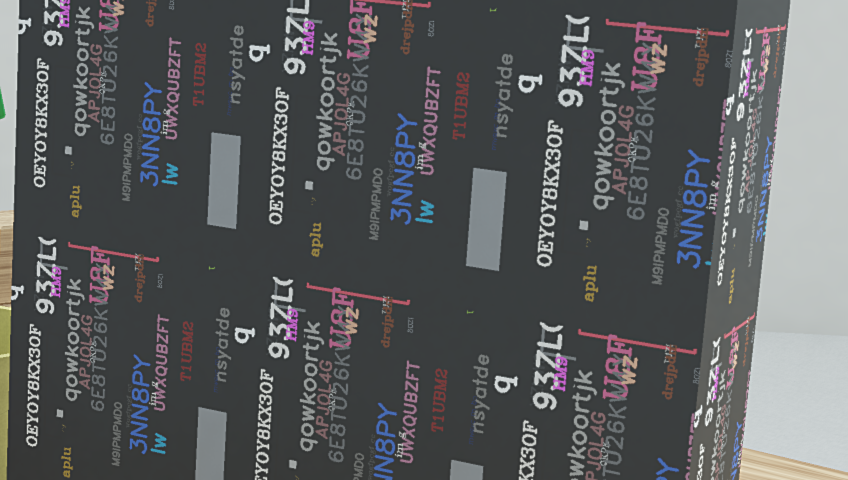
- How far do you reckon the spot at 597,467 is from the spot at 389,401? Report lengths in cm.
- 6.2 cm
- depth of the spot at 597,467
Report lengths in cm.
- 46.5 cm
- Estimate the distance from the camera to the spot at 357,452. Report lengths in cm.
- 49.5 cm
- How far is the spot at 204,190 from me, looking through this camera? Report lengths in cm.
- 50.4 cm
